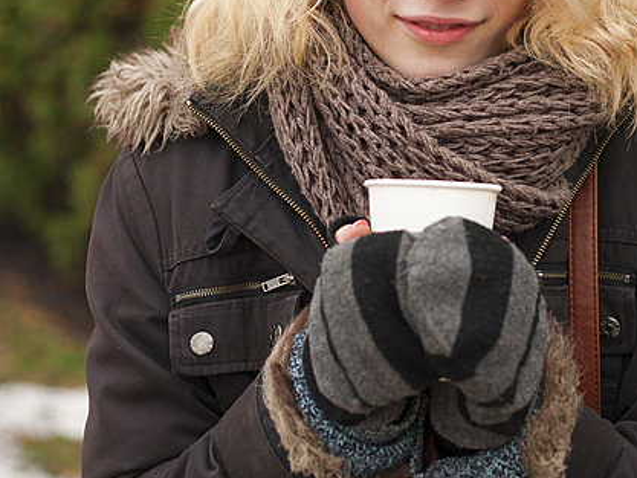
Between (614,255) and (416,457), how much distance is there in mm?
415

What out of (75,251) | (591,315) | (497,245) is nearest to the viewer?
(497,245)

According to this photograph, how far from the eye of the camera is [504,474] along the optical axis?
5.58 feet

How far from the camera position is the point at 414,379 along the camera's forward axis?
1.57 m

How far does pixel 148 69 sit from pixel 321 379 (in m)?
0.66

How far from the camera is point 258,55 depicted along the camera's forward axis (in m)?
2.01

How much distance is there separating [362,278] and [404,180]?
0.49ft

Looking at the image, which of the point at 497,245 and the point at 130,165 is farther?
the point at 130,165

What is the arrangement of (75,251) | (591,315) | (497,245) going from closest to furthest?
(497,245)
(591,315)
(75,251)

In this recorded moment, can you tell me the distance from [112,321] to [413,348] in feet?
1.74

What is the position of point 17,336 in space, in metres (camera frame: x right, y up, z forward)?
(-1.43, -0.46, 7.20)

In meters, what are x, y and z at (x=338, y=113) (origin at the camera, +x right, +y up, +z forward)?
(0.03, 0.17, 1.97)

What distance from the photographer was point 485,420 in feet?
5.37

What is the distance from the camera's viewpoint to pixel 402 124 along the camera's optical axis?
6.37 ft

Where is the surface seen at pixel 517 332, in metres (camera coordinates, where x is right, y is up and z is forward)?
(0.21, -0.10, 1.55)

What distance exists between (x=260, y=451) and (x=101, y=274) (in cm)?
39

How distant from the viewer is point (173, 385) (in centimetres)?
192

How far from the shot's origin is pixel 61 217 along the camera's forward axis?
7.87m

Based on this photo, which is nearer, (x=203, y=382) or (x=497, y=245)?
(x=497, y=245)

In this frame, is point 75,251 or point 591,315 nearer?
point 591,315

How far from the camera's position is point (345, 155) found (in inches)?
77.1

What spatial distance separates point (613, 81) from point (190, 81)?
22.8 inches

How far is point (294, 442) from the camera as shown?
169cm
